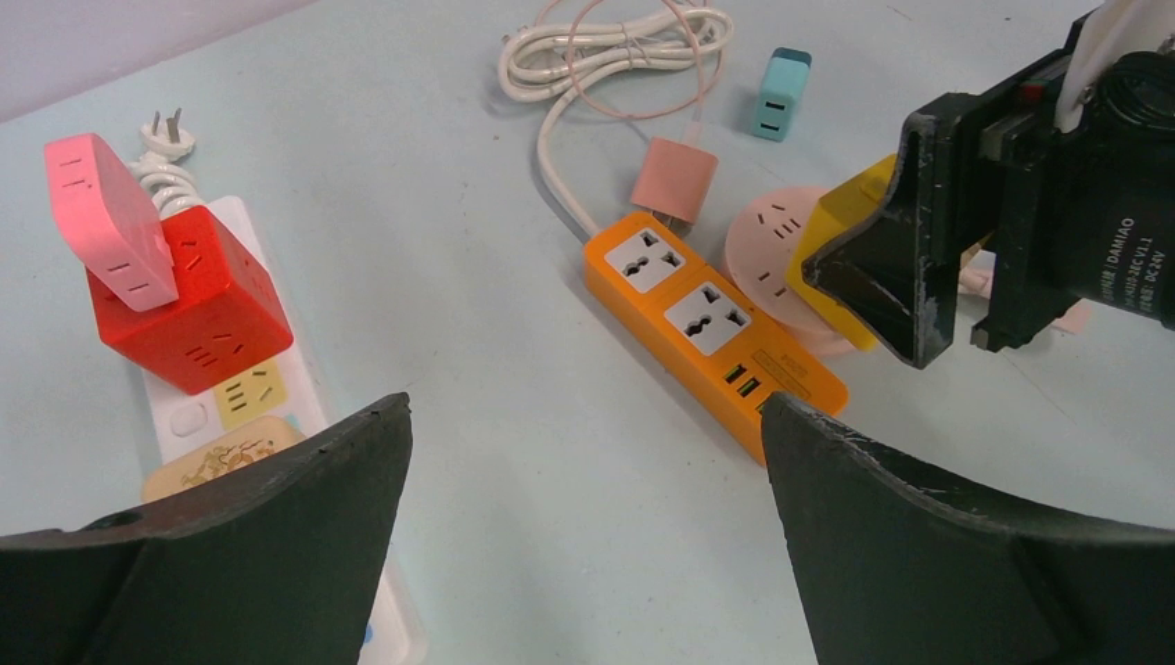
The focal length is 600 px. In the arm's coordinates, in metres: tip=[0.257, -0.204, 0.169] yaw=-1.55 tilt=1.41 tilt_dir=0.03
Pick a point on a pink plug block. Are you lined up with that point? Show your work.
Pink plug block: pixel (104, 208)
Going straight down, the gripper lands at: (607, 544)
Gap right in the picture ≈ -0.179 m
Gap up in the picture ≈ 0.092 m
Picture right, in the arm's axes = (cos(yaw), sin(yaw)) = (cos(-1.55), sin(-1.55)) = (0.021, -1.000)
Picture up, in the arm's axes = (-sin(yaw), cos(yaw)) = (1.000, 0.021)
Move = gap right × picture right + gap up × picture up = -0.179 × (0.021, -1.000) + 0.092 × (1.000, 0.021) = (0.088, 0.181) m
New position = tip + move = (0.257, -0.204) + (0.088, 0.181) = (0.345, -0.023) m
Distance to move = √(0.088² + 0.181²) = 0.201 m
Lined up (within 0.02 m)? 0.201 ≥ 0.02, so no
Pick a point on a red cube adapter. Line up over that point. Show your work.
Red cube adapter: pixel (201, 338)
Going straight down, the gripper lands at: (607, 544)
Gap right in the picture ≈ -0.188 m
Gap up in the picture ≈ 0.082 m
Picture right, in the arm's axes = (cos(yaw), sin(yaw)) = (cos(-1.55), sin(-1.55)) = (0.021, -1.000)
Picture up, in the arm's axes = (-sin(yaw), cos(yaw)) = (1.000, 0.021)
Move = gap right × picture right + gap up × picture up = -0.188 × (0.021, -1.000) + 0.082 × (1.000, 0.021) = (0.078, 0.190) m
New position = tip + move = (0.257, -0.204) + (0.078, 0.190) = (0.335, -0.014) m
Distance to move = √(0.078² + 0.190²) = 0.205 m
Lined up before moving (within 0.02 m)? 0.205 ≥ 0.02, so no
